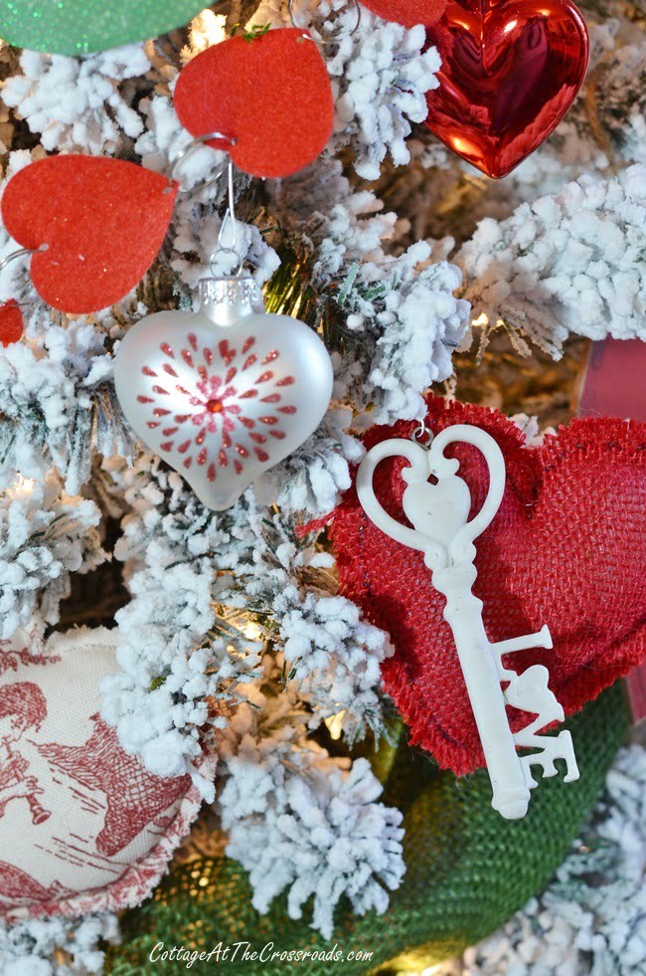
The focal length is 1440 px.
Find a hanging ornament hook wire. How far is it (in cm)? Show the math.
Position in the image: (228, 224)
Edge pixels: (230, 159), (231, 273)
Size in pixels = √((231 − 230)² + (273 − 159)²) = 114 px
Real size ≈ 3.4 cm
Distance from the camera = focal length × real size ÷ size in pixels = 1440 × 3.4 ÷ 114 = 42.9 cm
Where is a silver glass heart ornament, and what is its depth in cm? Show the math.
Position in the image: (224, 388)
Edge pixels: (122, 406), (331, 368)
Size in pixels = √((331 − 122)² + (406 − 368)²) = 212 px
Real size ≈ 6.3 cm
Distance from the camera = focal length × real size ÷ size in pixels = 1440 × 6.3 ÷ 212 = 42.8 cm
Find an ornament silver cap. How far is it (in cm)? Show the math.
Position in the image: (230, 298)
Edge pixels: (200, 299), (261, 298)
Size in pixels = √((261 − 200)² + (299 − 298)²) = 61 px
Real size ≈ 1.8 cm
Distance from the camera = focal length × real size ÷ size in pixels = 1440 × 1.8 ÷ 61 = 42.5 cm
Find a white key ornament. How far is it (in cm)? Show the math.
Position in the image: (464, 606)
Edge pixels: (413, 442), (524, 815)
Size in pixels = √((524 − 413)² + (815 − 442)²) = 389 px
Real size ≈ 12.8 cm
Distance from the camera = focal length × real size ÷ size in pixels = 1440 × 12.8 ÷ 389 = 47.4 cm
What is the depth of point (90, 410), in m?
0.452
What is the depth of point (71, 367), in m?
0.441
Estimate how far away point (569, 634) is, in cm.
50.5
